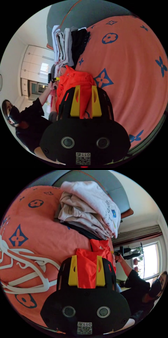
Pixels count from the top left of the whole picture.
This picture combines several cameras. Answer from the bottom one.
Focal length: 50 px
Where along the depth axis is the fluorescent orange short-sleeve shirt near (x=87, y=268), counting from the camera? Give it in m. 0.161 metres
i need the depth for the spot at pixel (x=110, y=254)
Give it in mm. 452 millimetres
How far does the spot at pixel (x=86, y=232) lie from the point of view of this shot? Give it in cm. 22.5 centimetres
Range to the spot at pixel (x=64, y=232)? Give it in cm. 14.6 centimetres
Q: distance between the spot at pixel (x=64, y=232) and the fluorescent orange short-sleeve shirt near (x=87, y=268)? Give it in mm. 144 millimetres
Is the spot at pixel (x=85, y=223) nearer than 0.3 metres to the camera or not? Yes
